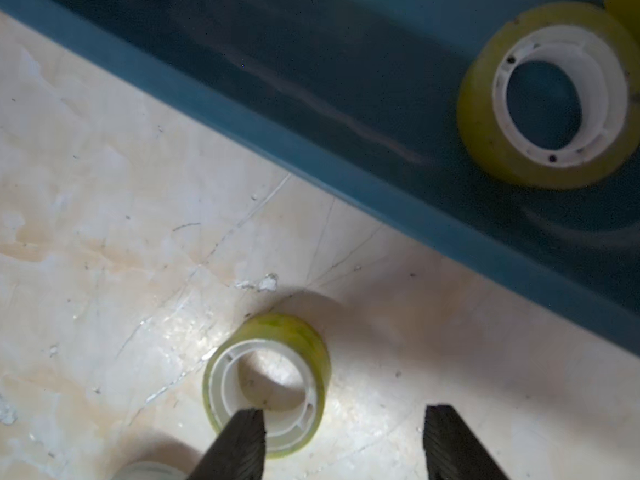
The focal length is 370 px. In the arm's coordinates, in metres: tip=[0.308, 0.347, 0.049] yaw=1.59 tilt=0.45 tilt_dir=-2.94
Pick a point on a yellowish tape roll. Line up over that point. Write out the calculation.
Yellowish tape roll: pixel (568, 34)
Going straight down, the gripper lands at: (347, 376)
Gap right in the picture ~ 0.062 m
Gap up in the picture ~ 0.103 m
Picture right, in the arm's axes = (cos(yaw), sin(yaw)) = (cos(1.59), sin(1.59)) = (-0.019, 1.000)
Picture up, in the arm's axes = (-sin(yaw), cos(yaw)) = (-1.000, -0.019)
Move = gap right * picture right + gap up * picture up = 0.062 * (-0.019, 1.000) + 0.103 * (-1.000, -0.019) = (-0.104, 0.060) m
Target = tip + move = (0.308, 0.347) + (-0.104, 0.060) = (0.204, 0.407) m
Distance to move = sqrt((-0.104)**2 + 0.060**2) = 0.120 m
Lined up to begin with (within 0.02 m)? 0.120 >= 0.02, so no
